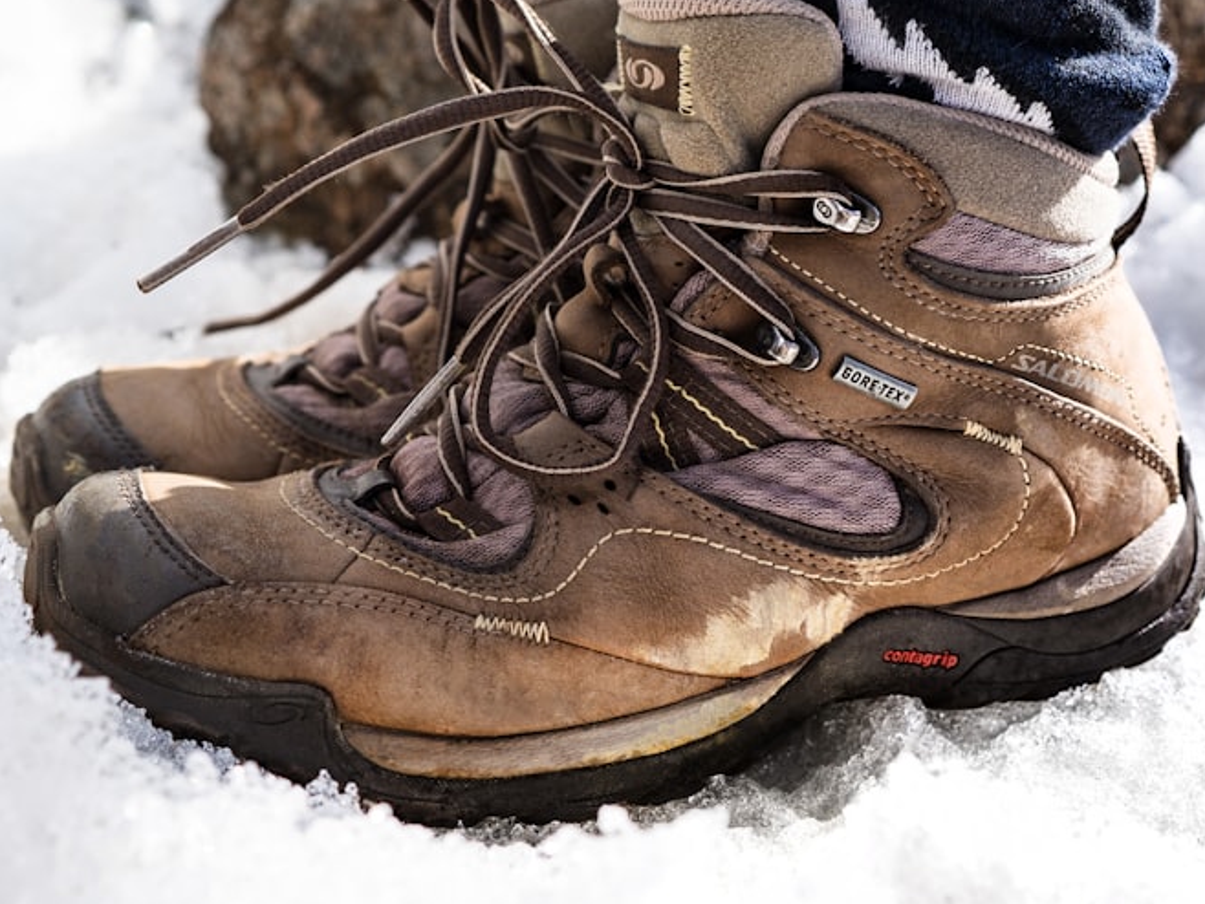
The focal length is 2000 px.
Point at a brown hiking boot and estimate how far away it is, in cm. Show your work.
Pixel: (693, 465)
Opposite edges: (125, 694), (1123, 282)
Span in pixels = √((1123 − 125)² + (694 − 282)²) = 1080 px
Physical span ≈ 25.3 cm
Distance = focal length × physical span ÷ span in pixels = 2000 × 25.3 ÷ 1080 = 46.9 cm
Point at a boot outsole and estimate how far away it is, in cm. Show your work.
Pixel: (665, 774)
Opposite edges: (61, 646), (1196, 610)
Span in pixels = √((1196 − 61)² + (646 − 610)²) = 1136 px
Physical span ≈ 27.1 cm
Distance = focal length × physical span ÷ span in pixels = 2000 × 27.1 ÷ 1136 = 47.7 cm
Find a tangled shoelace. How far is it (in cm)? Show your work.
Pixel: (588, 240)
Opposite edges: (407, 526), (632, 130)
Span in pixels = √((632 − 407)² + (526 − 130)²) = 455 px
Physical span ≈ 11.1 cm
Distance = focal length × physical span ÷ span in pixels = 2000 × 11.1 ÷ 455 = 48.8 cm
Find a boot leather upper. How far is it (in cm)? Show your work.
Pixel: (663, 549)
Opposite edges: (132, 641), (1158, 357)
Span in pixels = √((1158 − 132)² + (641 − 357)²) = 1065 px
Physical span ≈ 24.9 cm
Distance = focal length × physical span ÷ span in pixels = 2000 × 24.9 ÷ 1065 = 46.8 cm
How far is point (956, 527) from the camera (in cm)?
47.2
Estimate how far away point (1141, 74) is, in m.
0.458
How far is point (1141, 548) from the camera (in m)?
0.489
